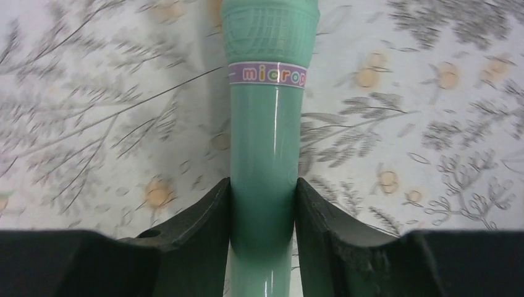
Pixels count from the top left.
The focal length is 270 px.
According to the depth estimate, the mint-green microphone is 11 centimetres from the camera.
